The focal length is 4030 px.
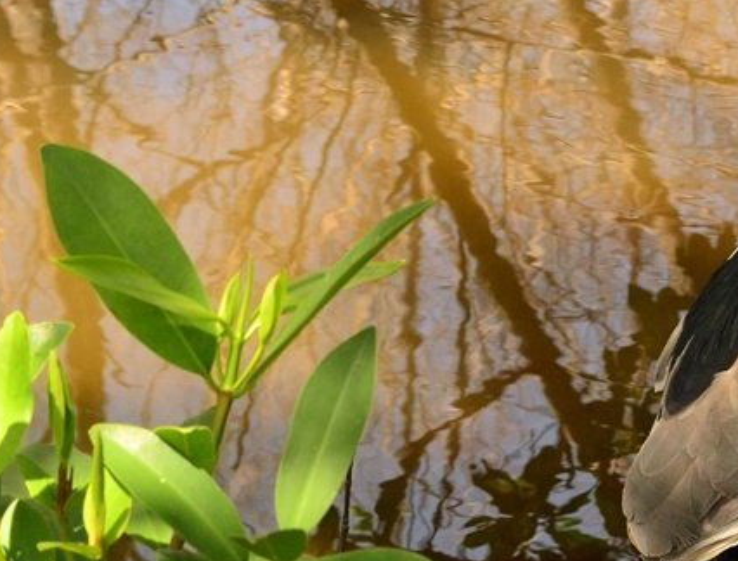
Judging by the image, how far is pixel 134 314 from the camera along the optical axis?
4566 millimetres

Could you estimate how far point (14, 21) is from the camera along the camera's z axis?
10554 millimetres

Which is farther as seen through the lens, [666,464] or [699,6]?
[699,6]

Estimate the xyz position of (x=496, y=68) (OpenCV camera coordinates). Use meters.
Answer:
(0.32, -0.54, 10.16)

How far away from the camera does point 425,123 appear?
970 centimetres

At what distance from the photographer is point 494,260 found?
28.9 ft

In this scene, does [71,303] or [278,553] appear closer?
[278,553]

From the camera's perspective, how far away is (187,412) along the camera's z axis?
7878 millimetres

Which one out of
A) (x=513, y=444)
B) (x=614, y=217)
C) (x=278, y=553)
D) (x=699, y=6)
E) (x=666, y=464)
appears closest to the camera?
(x=278, y=553)

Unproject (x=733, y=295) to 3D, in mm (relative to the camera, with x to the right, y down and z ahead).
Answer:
(593, 24, 6541)

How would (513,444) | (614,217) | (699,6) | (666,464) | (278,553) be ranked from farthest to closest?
(699,6) > (614,217) > (513,444) > (666,464) > (278,553)

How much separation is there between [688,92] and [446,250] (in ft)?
4.62

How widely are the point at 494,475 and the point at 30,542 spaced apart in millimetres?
3129

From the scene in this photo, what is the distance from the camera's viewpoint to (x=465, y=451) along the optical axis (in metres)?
7.71

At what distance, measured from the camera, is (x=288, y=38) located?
1037cm

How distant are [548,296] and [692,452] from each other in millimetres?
2342

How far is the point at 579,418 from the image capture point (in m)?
7.86

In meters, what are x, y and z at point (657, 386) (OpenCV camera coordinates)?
(0.49, 0.18, 6.88)

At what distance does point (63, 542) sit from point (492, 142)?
548 centimetres

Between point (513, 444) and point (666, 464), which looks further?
point (513, 444)

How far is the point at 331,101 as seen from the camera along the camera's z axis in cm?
986

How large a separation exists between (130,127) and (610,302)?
1660mm

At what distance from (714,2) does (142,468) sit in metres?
6.73
